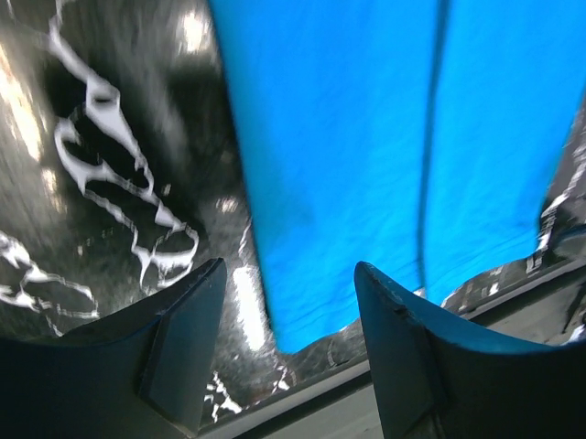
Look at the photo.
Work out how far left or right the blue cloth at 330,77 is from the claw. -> 1.6 cm right
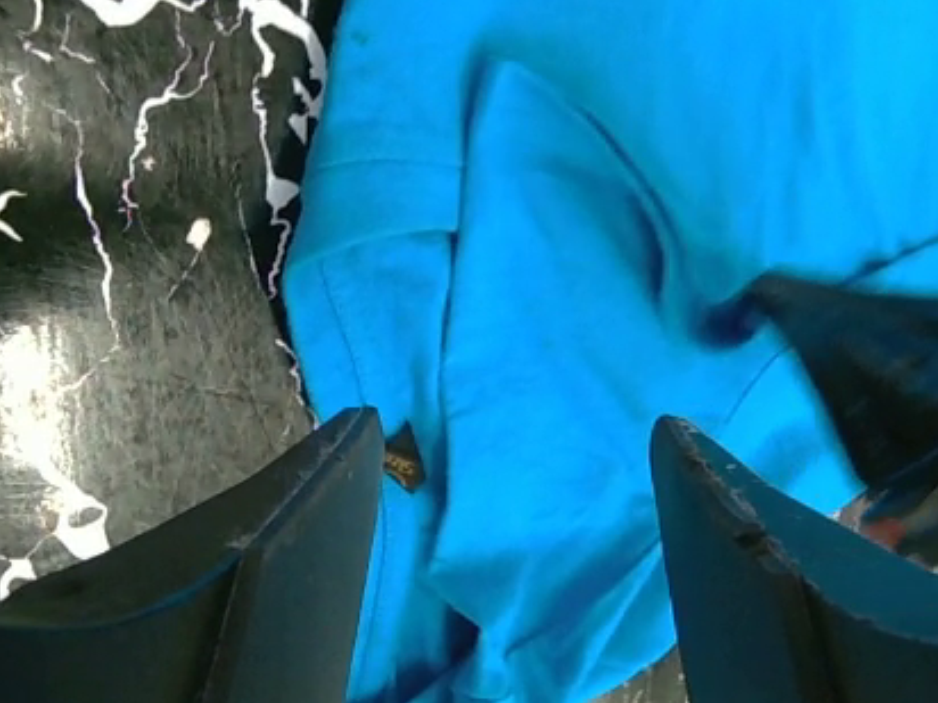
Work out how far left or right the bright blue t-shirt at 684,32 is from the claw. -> 5.0 cm right
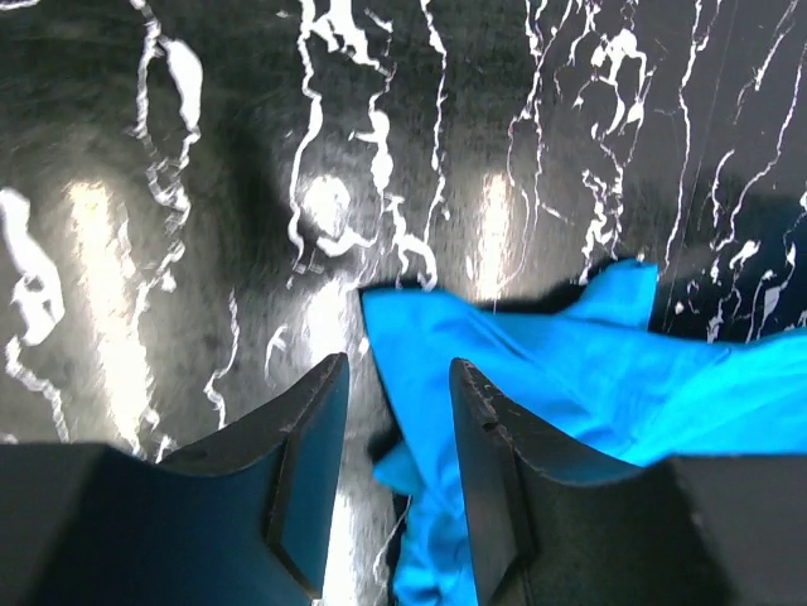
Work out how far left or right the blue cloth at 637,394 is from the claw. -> 11.7 cm right
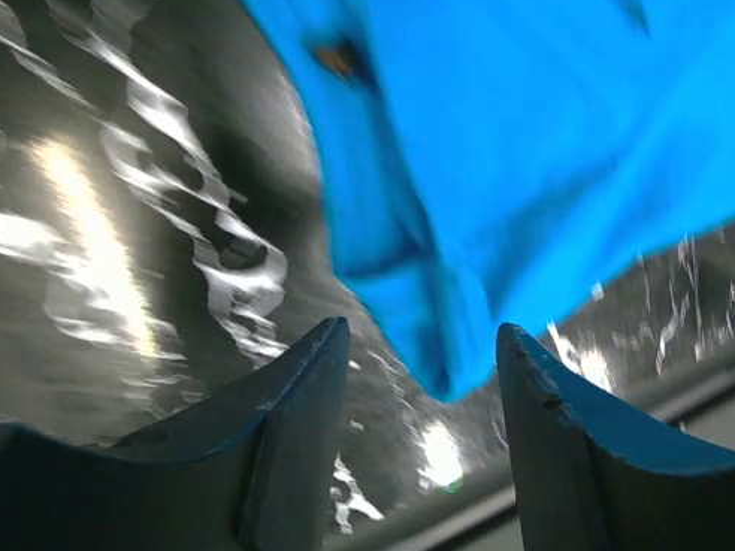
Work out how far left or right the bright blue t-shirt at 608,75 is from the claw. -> 7.4 cm right
